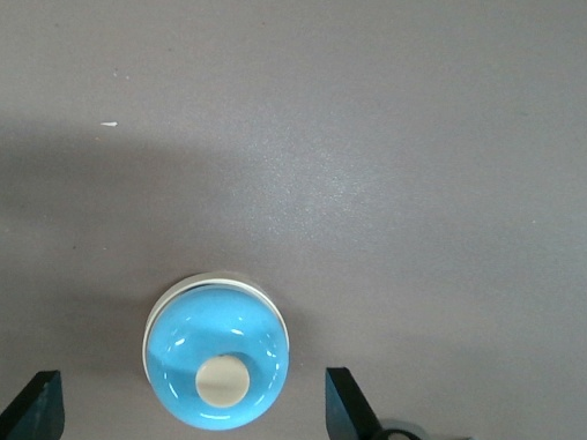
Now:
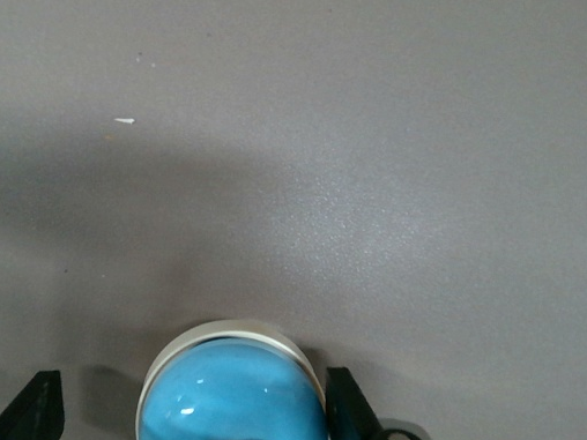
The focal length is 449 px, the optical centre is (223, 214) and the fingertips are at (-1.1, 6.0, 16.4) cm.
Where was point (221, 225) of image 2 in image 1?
[193, 200]
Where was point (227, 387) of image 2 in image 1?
[210, 320]
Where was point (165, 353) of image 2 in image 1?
[161, 301]
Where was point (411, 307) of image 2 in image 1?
[345, 249]
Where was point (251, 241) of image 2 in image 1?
[218, 210]
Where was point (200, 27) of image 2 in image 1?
[162, 44]
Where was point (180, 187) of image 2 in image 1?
[158, 173]
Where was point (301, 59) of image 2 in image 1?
[244, 64]
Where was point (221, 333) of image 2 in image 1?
[201, 281]
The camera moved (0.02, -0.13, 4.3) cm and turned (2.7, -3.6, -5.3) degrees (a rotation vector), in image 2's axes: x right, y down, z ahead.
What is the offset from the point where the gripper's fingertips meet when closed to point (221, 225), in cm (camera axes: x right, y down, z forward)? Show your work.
In image 1: (193, 200)
Lens distortion: small
Without the rotation = (193, 200) rotated by (-2.7, 3.6, 5.3) degrees = (222, 220)
Parallax in y = 220 - 225 = -5 px, too small to triangulate
Depth ≈ 15.5 cm
Right of the camera = (x - centre x) · depth / focal length = (221 - 223) · 15.5 / 449 = -0.1 cm
Down from the camera = (y - centre y) · depth / focal length = (225 - 214) · 15.5 / 449 = 0.4 cm
Offset = (right, down, depth) - fingertips = (-0.1, 0.4, 15.5) - (-1.1, 6.0, 16.4) = (1.0, -5.6, -0.9) cm
Would the fingertips close on that exact spot? no
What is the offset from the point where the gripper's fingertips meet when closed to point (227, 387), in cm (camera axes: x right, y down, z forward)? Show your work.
In image 1: (210, 320)
Lens distortion: small
Without the rotation = (210, 320) rotated by (-2.7, 3.6, 5.3) degrees = (227, 342)
Parallax in y = 342 - 387 = -45 px
Pixels from centre = 342 - 214 = 128 px
Depth = (focal length · move down - pixels from centre · move ahead) / parallax = (449 · (-0.13) - 128 · 4.3) / (-45) = (-58.37 - 550.4) / (-45) = -608.77 / (-45) = 13.5 cm
Right of the camera = (x - centre x) · depth / focal length = (227 - 223) · 13.5 / 449 = 0.1 cm
Down from the camera = (y - centre y) · depth / focal length = (387 - 214) · 13.5 / 449 = 5.2 cm
Offset = (right, down, depth) - fingertips = (0.1, 5.2, 13.5) - (-1.1, 6.0, 16.4) = (1.2, -0.8, -2.9) cm
Would the fingertips close on that exact spot? maybe
